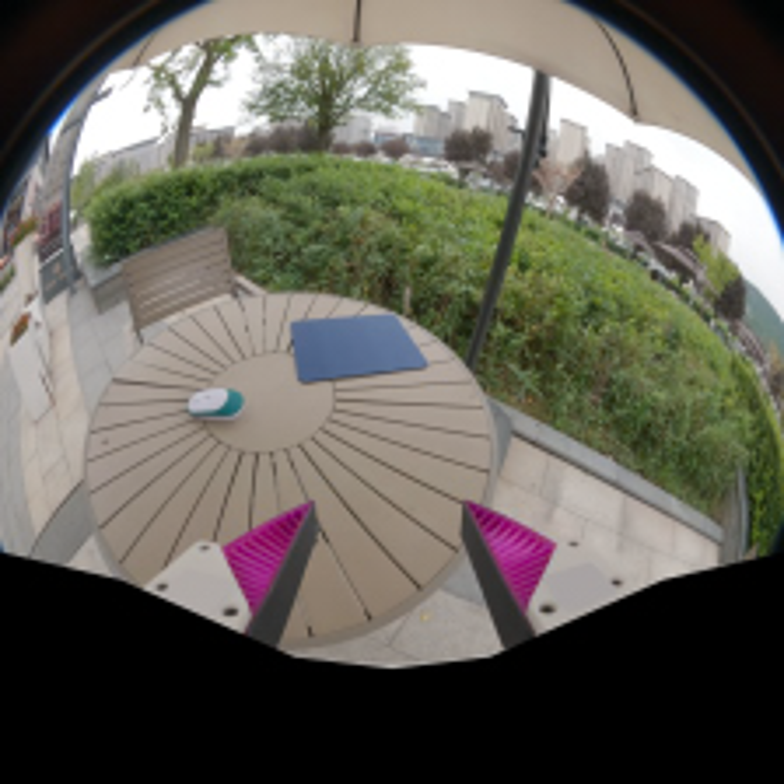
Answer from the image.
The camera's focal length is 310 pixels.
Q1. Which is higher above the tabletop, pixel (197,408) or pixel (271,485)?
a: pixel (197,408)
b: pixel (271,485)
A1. a: pixel (197,408)

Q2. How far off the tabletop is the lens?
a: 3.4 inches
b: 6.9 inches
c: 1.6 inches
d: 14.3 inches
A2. d: 14.3 inches

